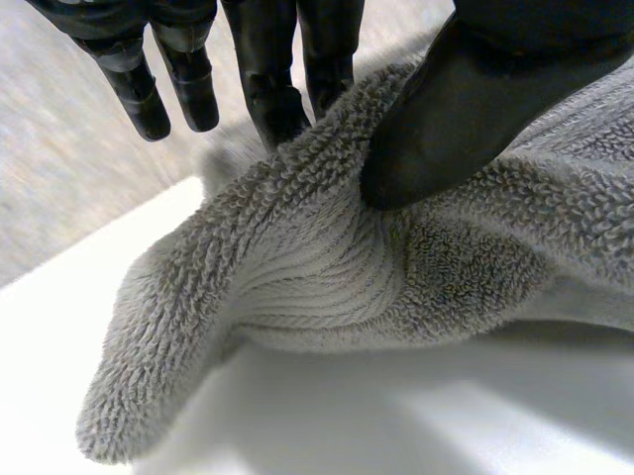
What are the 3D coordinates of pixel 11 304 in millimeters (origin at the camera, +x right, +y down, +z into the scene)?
(-389, 81, 489)

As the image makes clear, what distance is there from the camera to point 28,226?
1.863ft

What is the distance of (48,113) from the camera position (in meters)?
0.551

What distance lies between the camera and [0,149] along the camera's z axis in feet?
1.747

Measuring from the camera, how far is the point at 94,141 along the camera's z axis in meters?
0.589

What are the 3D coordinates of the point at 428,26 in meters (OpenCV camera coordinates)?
(0.253, -0.492, 0.882)

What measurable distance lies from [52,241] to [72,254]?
53 millimetres

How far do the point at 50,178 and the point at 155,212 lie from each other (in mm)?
159

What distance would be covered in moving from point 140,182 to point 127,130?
8.4 cm

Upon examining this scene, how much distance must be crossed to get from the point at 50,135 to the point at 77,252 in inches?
6.88

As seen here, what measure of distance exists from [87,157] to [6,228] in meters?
0.150

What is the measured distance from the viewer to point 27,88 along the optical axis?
53.3cm

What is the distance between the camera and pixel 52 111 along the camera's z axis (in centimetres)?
55.4

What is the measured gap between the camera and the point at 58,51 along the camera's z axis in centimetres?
54.2

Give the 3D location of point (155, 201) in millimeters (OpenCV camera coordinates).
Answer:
(-265, -64, 631)

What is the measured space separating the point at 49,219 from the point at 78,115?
16.2 centimetres

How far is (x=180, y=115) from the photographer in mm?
641

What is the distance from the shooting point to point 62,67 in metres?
0.548
